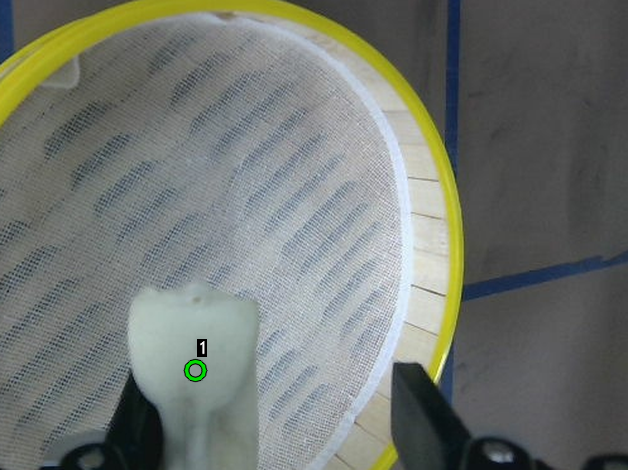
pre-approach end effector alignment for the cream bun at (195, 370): 0.020 metres left, 0.017 metres up.
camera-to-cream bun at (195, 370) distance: 0.136 metres.
